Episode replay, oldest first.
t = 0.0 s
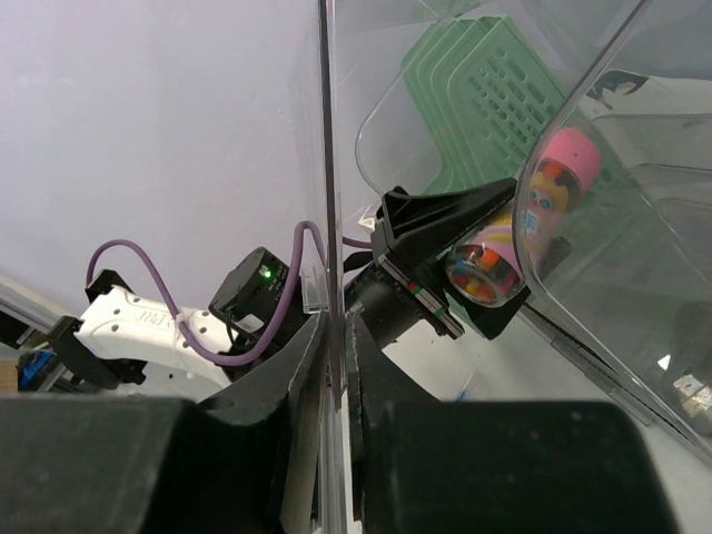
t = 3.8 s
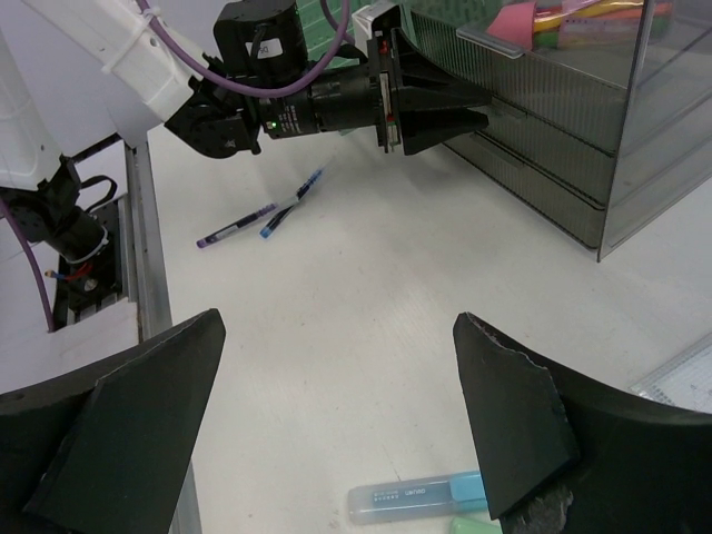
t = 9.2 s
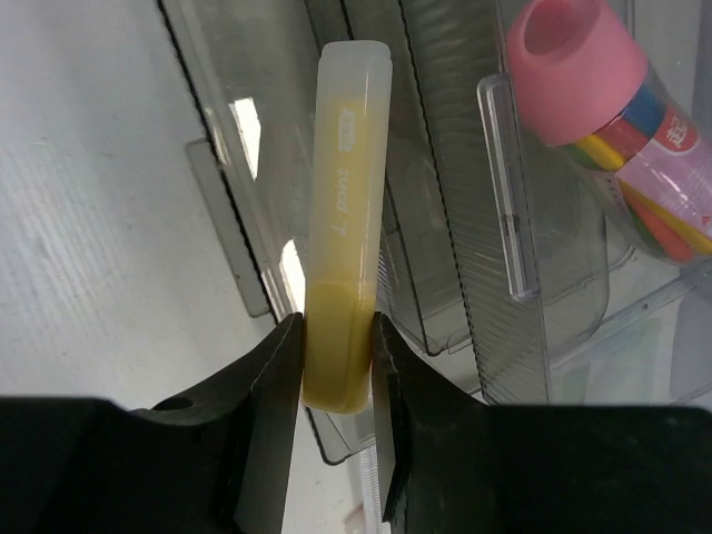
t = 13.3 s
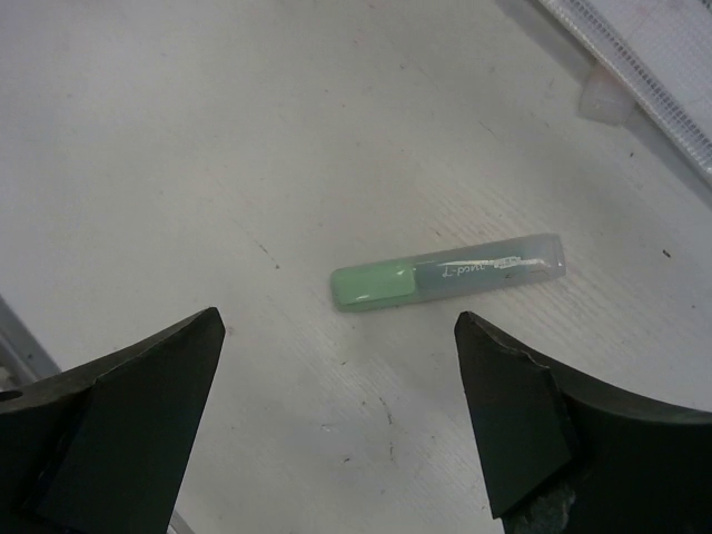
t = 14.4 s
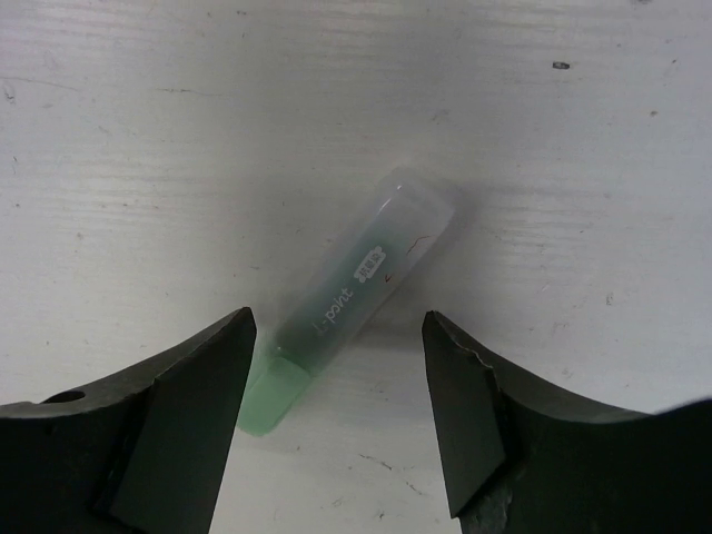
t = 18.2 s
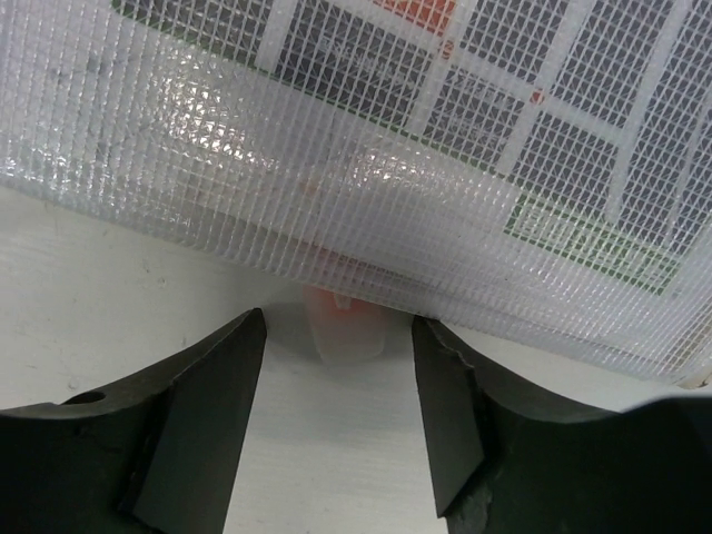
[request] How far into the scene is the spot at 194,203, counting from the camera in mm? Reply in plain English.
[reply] Depth: 120 millimetres.
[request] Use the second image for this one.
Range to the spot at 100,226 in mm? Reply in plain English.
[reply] Depth: 593 millimetres.
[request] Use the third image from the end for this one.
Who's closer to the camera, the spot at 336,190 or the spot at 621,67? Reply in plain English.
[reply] The spot at 621,67 is nearer.
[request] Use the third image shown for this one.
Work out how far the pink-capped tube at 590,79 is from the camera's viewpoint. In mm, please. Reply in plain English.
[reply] Around 133 millimetres.
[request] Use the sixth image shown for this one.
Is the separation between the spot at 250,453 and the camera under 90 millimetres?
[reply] no
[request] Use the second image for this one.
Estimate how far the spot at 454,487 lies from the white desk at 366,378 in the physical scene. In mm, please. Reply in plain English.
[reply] Best guess: 114 millimetres.
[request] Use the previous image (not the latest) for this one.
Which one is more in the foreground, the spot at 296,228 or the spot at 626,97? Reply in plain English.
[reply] Looks like the spot at 626,97.
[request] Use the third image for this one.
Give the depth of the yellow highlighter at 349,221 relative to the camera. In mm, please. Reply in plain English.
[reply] About 129 millimetres.
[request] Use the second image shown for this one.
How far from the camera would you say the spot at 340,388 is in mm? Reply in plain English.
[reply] 371 millimetres, roughly.
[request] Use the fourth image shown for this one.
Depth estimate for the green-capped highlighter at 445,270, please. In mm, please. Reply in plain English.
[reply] About 220 millimetres from the camera.
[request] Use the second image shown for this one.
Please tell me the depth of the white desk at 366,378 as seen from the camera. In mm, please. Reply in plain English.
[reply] Estimated at 370 millimetres.
